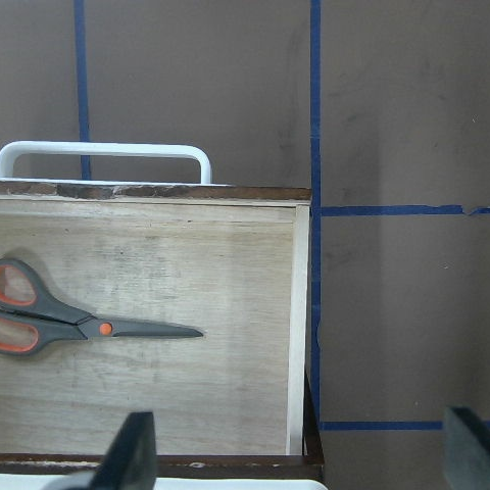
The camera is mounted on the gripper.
### How far is the scissors displaced sideways from the gripper fingers? Answer in a sentence.
The lateral move that lines the hand up with the scissors is 8.0 inches to the left.

### Question for the scene: gripper goes 4.7 inches ahead in its facing direction — is the scissors still beyond it? (Y/N)
Y.

